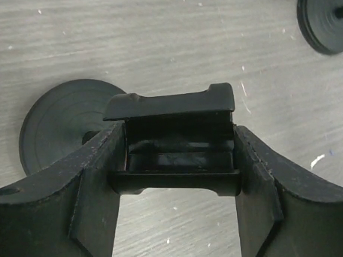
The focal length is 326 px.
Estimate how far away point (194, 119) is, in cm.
13.0
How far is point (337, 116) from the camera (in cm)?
45.6
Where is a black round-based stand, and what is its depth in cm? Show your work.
Pixel: (60, 123)
Endpoints: (20, 153), (109, 83)
Size in pixels = sqrt((109 - 20)^2 + (153 - 83)^2) = 113 px
True size: about 9.9 cm
Distance from the camera = focal length * true size / size in pixels = 326 * 9.9 / 113 = 28.6 cm
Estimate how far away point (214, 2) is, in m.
0.383
